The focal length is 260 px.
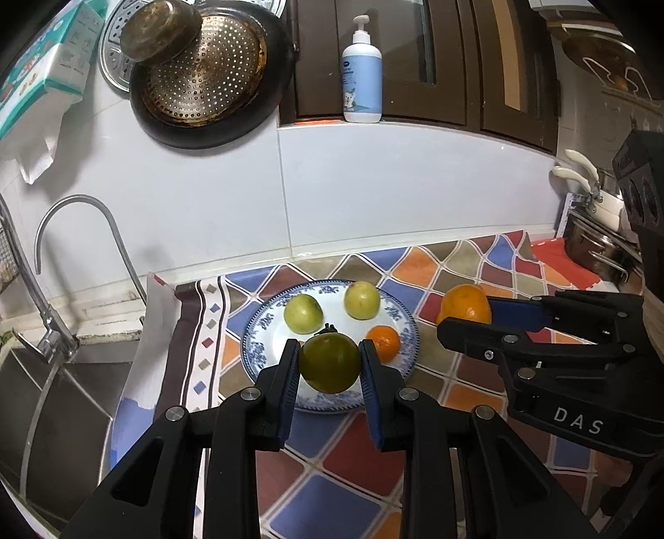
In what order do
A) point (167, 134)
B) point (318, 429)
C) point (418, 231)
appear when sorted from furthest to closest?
1. point (418, 231)
2. point (167, 134)
3. point (318, 429)

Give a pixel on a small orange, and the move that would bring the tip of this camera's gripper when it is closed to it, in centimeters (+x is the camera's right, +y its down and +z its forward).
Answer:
(385, 341), offset (6.1, 2.9, 13.3)

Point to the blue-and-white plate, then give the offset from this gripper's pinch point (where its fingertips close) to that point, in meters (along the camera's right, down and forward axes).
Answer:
[257, 353], offset (-0.084, 0.050, 0.157)

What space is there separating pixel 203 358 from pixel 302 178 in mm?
282

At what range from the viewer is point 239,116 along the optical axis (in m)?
0.250

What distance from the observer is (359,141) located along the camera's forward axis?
327mm

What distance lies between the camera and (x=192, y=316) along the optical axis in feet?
1.171

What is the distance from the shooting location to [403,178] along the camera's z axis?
0.372m

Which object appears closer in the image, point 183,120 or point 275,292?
point 183,120

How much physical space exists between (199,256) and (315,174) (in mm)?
221

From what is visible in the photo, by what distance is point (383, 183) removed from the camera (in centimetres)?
37.2

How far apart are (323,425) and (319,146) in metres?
0.345

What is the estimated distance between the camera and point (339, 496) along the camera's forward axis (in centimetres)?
15.6

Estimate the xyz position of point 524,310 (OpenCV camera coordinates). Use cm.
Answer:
(11.5, 1.7, 11.7)

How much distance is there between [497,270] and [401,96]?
37.5cm

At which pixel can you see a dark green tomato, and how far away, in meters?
[330, 363], 0.100 meters

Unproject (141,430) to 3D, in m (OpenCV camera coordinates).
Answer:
(-0.213, 0.170, 0.194)

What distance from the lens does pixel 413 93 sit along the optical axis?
13.79 inches

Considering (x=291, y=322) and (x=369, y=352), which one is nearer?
(x=369, y=352)

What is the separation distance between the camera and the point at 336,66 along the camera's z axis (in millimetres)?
305
